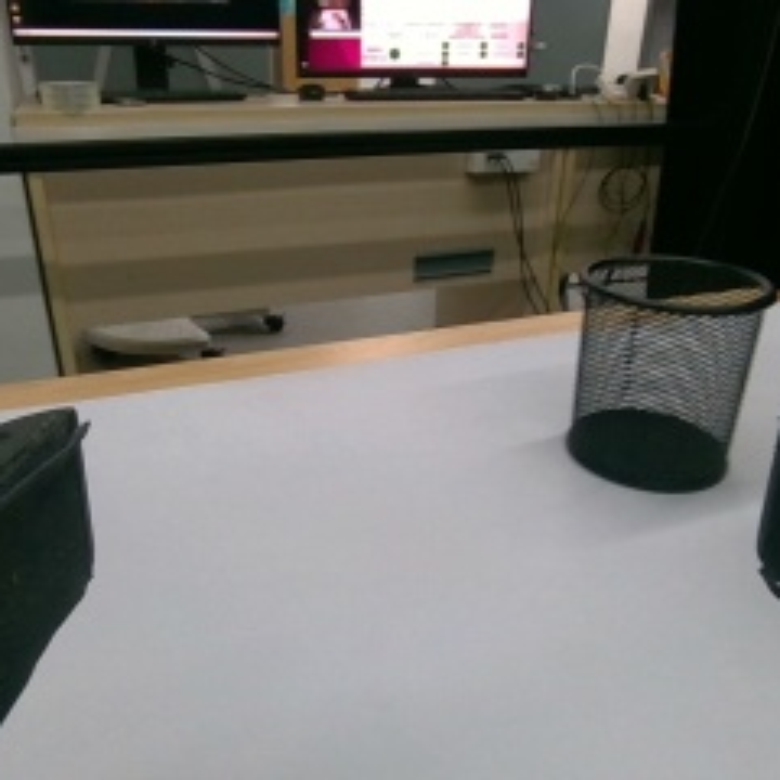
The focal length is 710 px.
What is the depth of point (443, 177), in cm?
157.3
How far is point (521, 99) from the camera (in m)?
1.64
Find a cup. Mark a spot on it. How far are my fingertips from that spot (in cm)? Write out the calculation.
Where the fingertips would meet: pixel (409, 436), depth ≈ 11.4 cm
Cup: pixel (671, 307), depth ≈ 31.1 cm
Forward = object depth - fingertip depth = 31.1 - 11.4 = 19.7 cm
Right of the fingertips ≈ 13.3 cm
Down from the fingertips ≈ -4.4 cm
Total distance = sqrt(forward^2 + right^2 + down^2) = sqrt(19.7^2 + 13.3^2 + (-4.4)^2) = 24.2 cm
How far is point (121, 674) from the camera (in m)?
0.24
